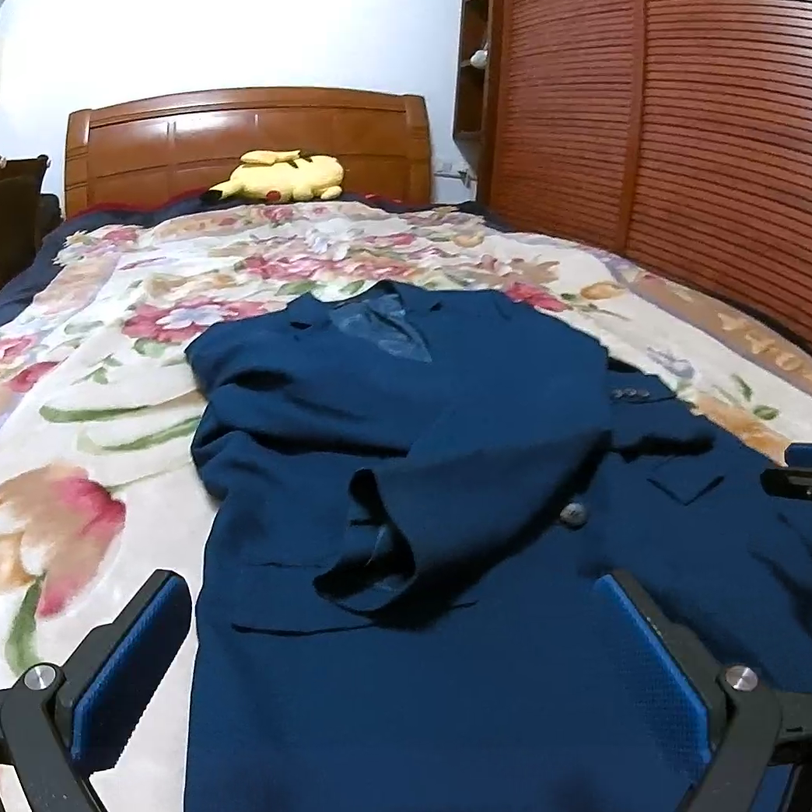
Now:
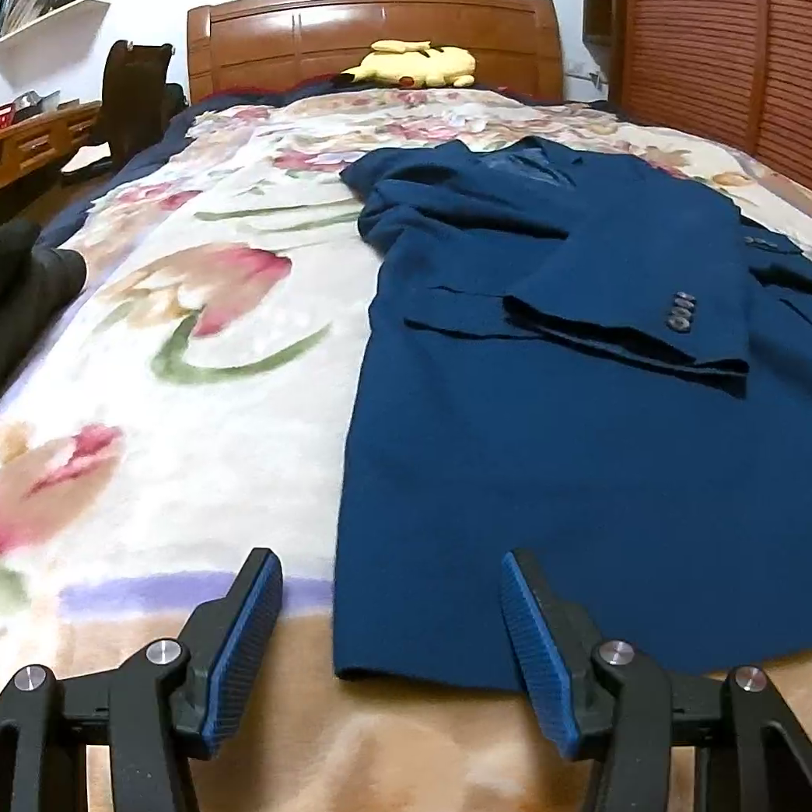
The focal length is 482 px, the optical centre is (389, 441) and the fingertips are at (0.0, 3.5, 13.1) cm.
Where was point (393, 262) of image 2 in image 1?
[221, 532]
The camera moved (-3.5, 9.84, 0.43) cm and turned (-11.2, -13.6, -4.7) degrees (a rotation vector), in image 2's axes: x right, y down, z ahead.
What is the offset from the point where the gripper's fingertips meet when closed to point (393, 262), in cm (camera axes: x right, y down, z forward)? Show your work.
Match in image 1: (221, 532)
Lens distortion: too large to triangulate
Estimated depth ≈ 26.6 cm
Right of the camera ≈ 0.2 cm
Down from the camera ≈ -10.4 cm
Offset = (right, down, depth) − fingertips = (0.2, -10.4, 26.6) − (0.0, 3.5, 13.1) = (0.2, -13.9, 13.5) cm
Is that point where the fingertips would close? no
